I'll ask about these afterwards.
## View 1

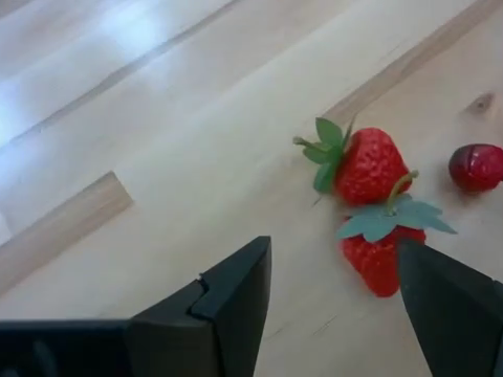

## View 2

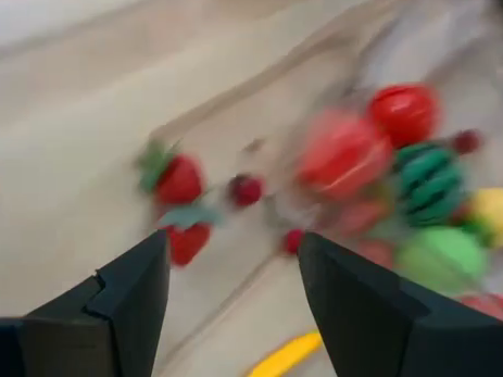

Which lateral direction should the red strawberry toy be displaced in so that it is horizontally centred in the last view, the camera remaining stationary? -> right
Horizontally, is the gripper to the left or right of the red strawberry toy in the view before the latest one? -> left
